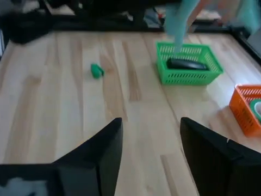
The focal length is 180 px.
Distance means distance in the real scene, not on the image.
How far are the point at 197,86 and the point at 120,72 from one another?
0.197m

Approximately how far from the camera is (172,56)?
0.481 meters

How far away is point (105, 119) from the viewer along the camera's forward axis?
35.4cm

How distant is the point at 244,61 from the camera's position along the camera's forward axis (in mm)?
537

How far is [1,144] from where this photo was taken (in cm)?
30.3

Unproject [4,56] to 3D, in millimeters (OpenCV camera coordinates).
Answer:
(-305, -101, 440)

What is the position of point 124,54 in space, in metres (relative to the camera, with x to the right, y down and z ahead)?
(-0.017, -0.122, 0.496)

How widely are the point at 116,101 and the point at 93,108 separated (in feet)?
0.163

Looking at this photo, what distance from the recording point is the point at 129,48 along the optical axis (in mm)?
514

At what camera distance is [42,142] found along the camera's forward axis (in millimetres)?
312

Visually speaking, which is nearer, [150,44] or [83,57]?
[83,57]

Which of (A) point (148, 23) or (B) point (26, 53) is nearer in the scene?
(B) point (26, 53)

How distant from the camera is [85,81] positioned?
1.366 feet

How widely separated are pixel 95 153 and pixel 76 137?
27.7 cm

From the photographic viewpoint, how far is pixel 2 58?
17.12 inches

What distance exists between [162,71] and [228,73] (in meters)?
0.227

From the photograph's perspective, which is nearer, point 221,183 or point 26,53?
point 221,183

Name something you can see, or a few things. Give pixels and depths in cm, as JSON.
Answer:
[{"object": "orange basket", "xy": [243, 116], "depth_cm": 35.9}, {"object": "green basket", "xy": [205, 73], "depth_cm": 40.0}]
